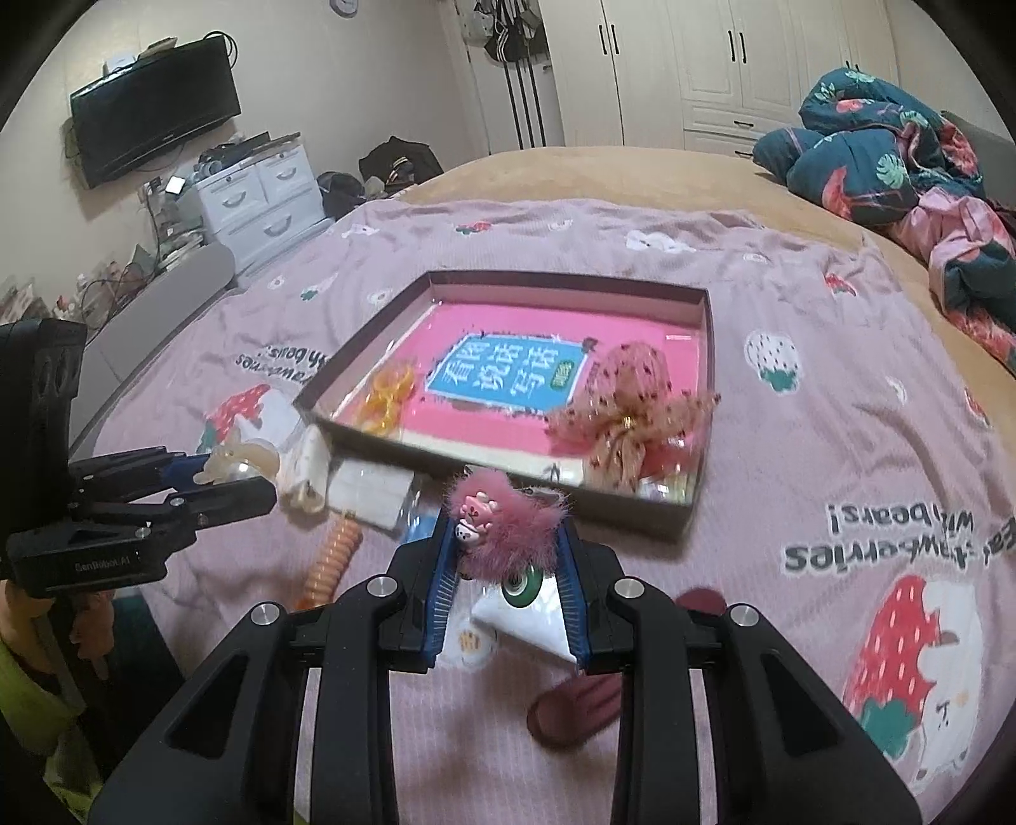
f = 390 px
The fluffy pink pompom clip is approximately 2.9 cm in width.
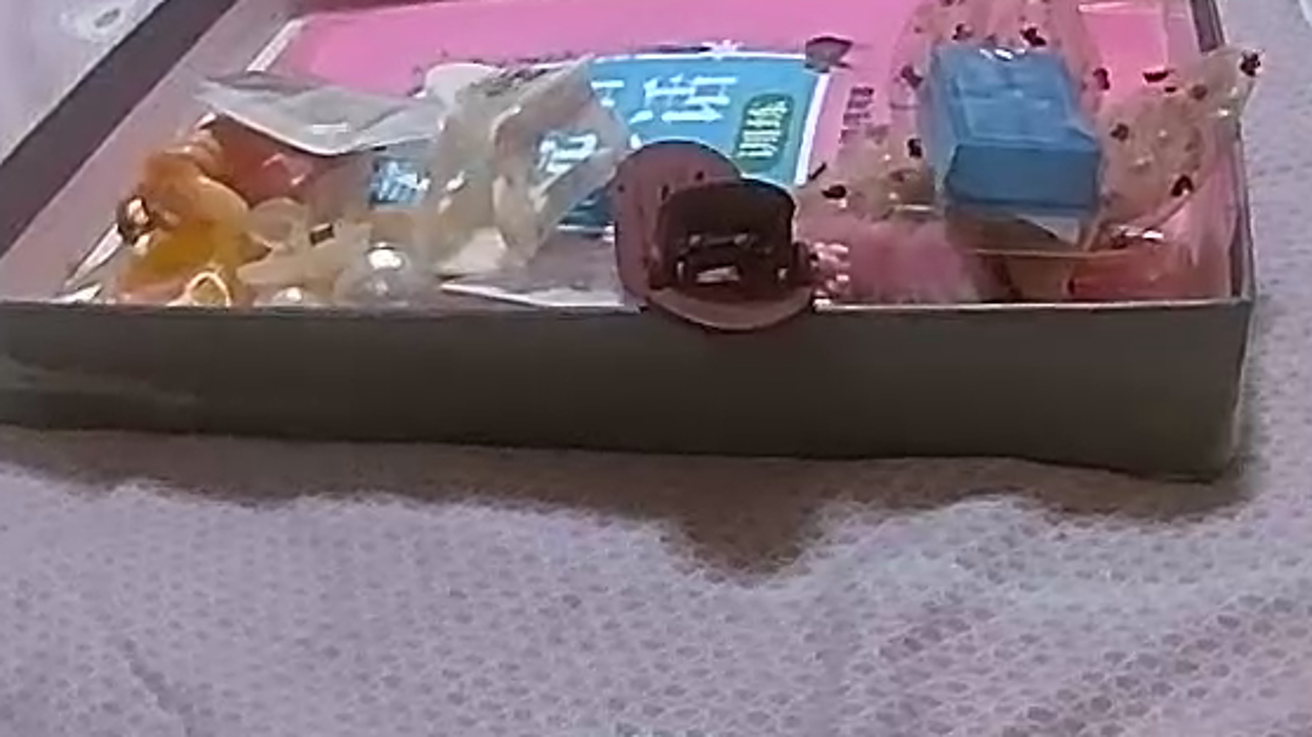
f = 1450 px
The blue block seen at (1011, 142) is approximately 3.5 cm in width.
